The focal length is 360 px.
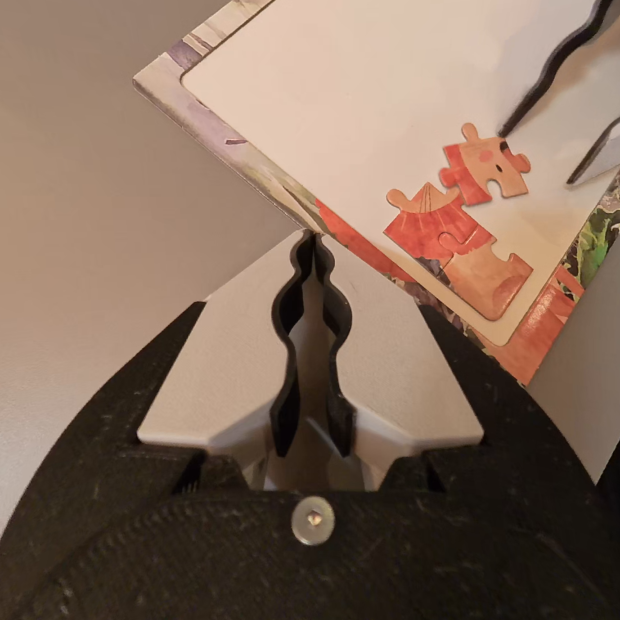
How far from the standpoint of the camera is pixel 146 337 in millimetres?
144

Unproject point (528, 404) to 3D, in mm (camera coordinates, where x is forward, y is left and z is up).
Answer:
(72, -43, -18)

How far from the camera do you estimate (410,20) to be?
175mm

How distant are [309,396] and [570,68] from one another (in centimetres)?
21.9

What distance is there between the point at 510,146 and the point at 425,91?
5.1cm

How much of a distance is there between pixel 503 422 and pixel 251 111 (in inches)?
6.25

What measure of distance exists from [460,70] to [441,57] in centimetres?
1.2

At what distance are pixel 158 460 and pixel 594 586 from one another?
65mm

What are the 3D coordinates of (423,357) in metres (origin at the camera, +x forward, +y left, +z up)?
(0.082, -0.026, -0.010)

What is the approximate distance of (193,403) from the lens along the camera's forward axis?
74 millimetres

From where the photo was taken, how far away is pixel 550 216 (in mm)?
167

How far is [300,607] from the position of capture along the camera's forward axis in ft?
0.153

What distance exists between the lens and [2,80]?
5.95 inches

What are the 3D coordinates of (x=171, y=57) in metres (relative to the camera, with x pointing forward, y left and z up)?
(0.159, 0.064, 0.119)

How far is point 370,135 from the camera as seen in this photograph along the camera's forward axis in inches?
6.47

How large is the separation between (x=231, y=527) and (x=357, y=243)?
0.124 m

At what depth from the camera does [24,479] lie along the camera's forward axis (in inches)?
5.30

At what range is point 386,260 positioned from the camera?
157mm
